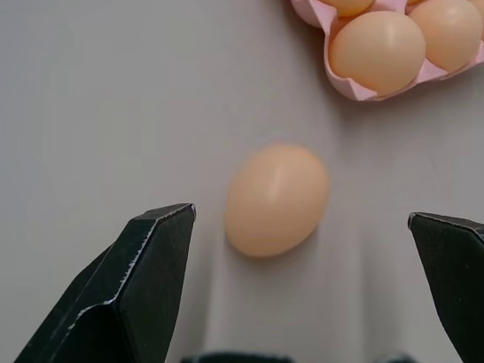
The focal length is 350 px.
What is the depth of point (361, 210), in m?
0.163
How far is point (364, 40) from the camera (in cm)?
15.8
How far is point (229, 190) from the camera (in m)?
0.135
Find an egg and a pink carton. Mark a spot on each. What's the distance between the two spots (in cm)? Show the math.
Egg: at (278, 193), depth ~ 12.4 cm
Pink carton: at (320, 15), depth ~ 16.3 cm
Offset across the image ~ 8.6 cm
Depth offset = 16.3 - 12.4 = 3.9 cm
Distance = sqrt(offset across the image**2 + depth offset**2) = sqrt(8.6**2 + 3.9**2) = 9.4 cm
